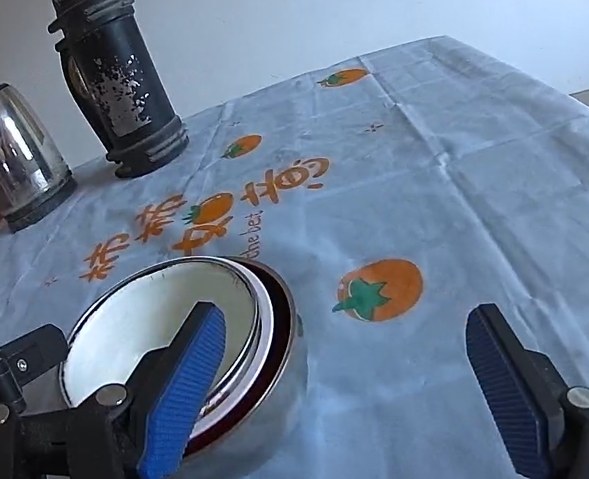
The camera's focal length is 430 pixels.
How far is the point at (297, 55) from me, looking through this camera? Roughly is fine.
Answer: It's 68 in away.
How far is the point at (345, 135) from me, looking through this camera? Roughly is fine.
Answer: It's 18 in away.
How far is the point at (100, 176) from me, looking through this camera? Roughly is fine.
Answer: It's 27 in away.
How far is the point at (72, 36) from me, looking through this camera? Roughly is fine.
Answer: It's 19 in away.
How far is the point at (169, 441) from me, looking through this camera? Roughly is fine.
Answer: It's 3 in away.
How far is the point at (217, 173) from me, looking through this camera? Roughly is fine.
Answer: It's 20 in away.
